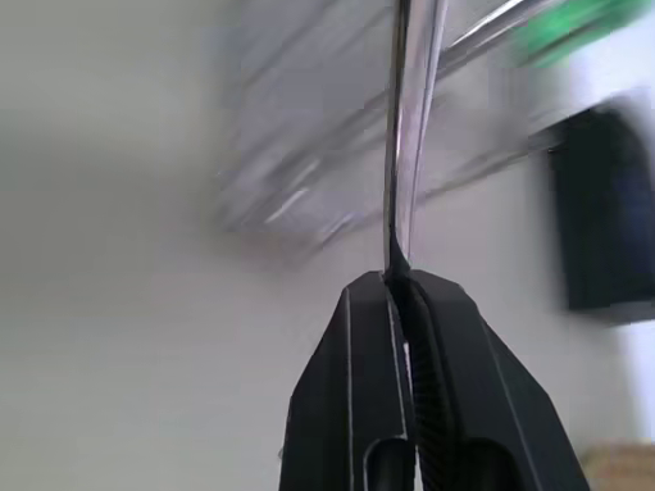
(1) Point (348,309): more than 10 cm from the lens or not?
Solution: No.
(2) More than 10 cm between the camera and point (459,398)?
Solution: No.
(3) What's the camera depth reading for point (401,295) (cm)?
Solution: 8.5
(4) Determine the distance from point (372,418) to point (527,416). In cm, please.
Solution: 1.9
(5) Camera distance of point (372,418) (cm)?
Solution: 6.0
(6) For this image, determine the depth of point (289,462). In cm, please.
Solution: 6.0
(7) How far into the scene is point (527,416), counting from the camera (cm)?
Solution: 6.2
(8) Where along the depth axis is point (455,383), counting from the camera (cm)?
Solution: 6.3
